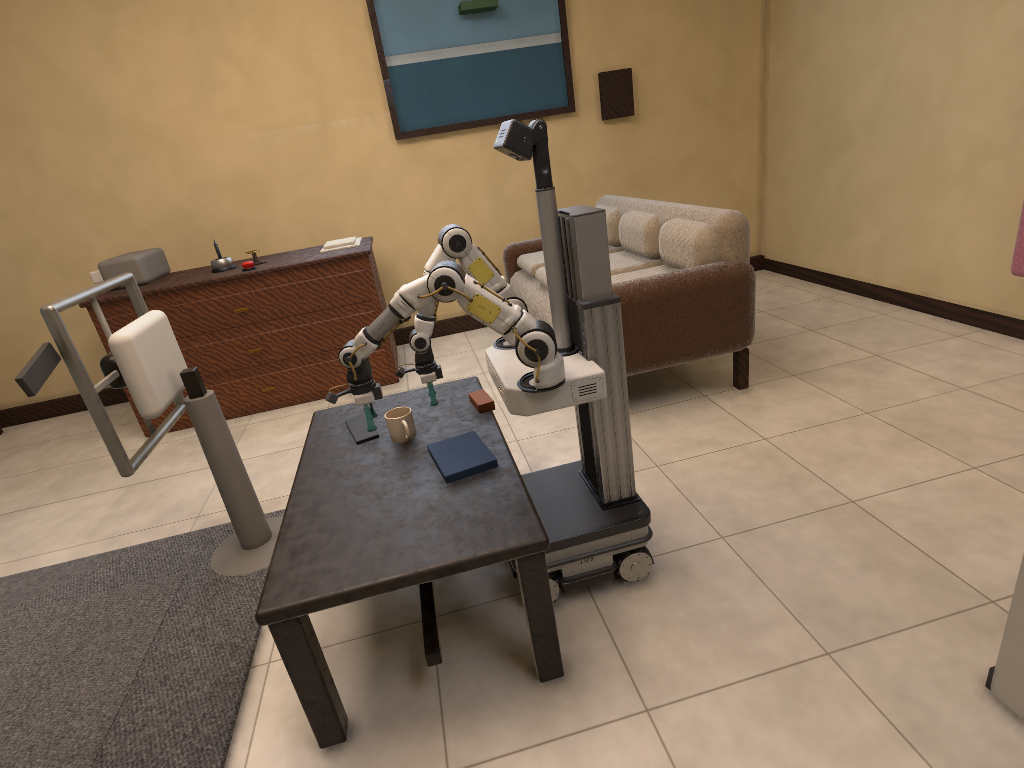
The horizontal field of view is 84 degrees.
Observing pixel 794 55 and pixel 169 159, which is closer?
pixel 169 159

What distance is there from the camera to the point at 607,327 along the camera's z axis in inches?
60.84

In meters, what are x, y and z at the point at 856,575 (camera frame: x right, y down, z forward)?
(1.026, 0.570, 1.681)

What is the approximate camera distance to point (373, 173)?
4093 millimetres

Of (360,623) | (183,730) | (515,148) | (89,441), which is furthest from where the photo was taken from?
(89,441)

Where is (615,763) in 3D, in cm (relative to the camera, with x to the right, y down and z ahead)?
(23.6, 86.6, 128.8)

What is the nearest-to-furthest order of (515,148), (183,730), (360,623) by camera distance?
1. (515,148)
2. (183,730)
3. (360,623)

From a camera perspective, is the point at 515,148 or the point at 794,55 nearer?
the point at 515,148

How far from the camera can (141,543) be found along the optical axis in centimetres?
238.7

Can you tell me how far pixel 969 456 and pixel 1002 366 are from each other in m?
0.94

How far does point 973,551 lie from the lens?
5.569ft

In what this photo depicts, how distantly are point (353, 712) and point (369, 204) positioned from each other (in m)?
3.50

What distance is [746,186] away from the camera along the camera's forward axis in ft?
15.46

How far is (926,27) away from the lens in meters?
3.08

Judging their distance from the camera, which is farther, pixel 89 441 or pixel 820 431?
pixel 89 441

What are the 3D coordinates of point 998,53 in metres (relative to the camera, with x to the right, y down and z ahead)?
(2.383, -1.619, 2.765)

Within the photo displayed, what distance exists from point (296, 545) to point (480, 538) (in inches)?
19.13

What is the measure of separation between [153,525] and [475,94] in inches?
132.56

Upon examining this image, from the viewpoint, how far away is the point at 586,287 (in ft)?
4.94

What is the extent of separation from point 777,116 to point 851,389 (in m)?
2.70

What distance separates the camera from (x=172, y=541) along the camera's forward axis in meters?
2.36

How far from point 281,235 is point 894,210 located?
4.12 metres

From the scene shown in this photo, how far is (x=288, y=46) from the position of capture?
371.9 centimetres
